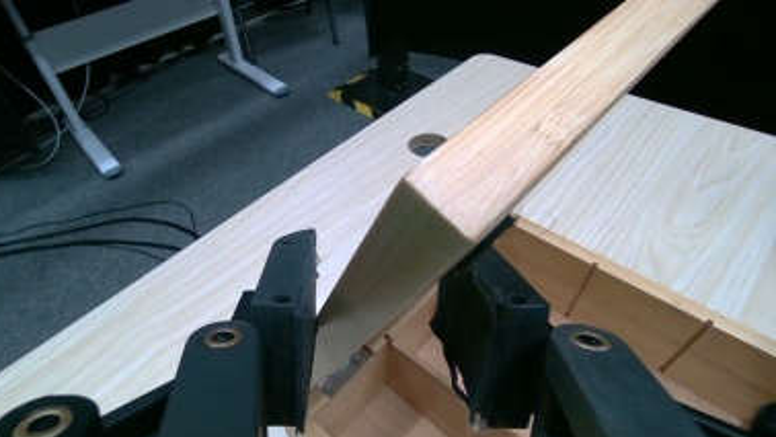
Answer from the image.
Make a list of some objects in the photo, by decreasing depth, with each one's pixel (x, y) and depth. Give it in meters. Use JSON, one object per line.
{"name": "black cable", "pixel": [163, 62], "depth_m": 2.201}
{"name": "white metal desk frame", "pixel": [56, 50], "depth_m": 1.611}

